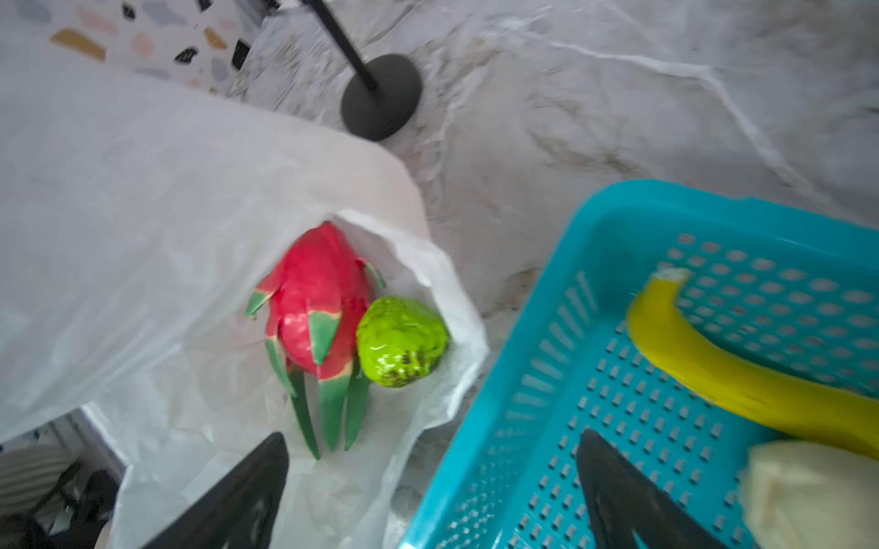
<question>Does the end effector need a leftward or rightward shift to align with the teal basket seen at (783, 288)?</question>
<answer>Right, that's it.</answer>
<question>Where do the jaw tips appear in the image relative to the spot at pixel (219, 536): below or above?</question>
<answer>The jaw tips appear above the spot at pixel (219, 536) in the image.</answer>
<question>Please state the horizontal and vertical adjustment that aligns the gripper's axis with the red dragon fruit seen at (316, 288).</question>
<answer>The in-plane displacement from the gripper axis to the red dragon fruit seen at (316, 288) amounts to 0.093 m left and 0.036 m down.</answer>
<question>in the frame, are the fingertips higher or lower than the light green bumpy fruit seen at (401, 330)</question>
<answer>The fingertips are lower in the frame.</answer>
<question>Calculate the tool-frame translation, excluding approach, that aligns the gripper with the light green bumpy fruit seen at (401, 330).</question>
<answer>The alignment correction needed for the light green bumpy fruit seen at (401, 330) in the tool frame is 0.021 m left and 0.049 m down.</answer>
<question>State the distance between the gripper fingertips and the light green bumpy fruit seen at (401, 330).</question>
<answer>The fingertips are 0.132 m from the light green bumpy fruit seen at (401, 330).</answer>
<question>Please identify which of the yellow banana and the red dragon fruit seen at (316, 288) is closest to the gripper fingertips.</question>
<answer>It's the red dragon fruit.</answer>
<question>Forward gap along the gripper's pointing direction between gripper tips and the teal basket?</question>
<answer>0.065 m from the fingertips.</answer>
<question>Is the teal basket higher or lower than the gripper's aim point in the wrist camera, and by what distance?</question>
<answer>You need 0.014 m up.</answer>
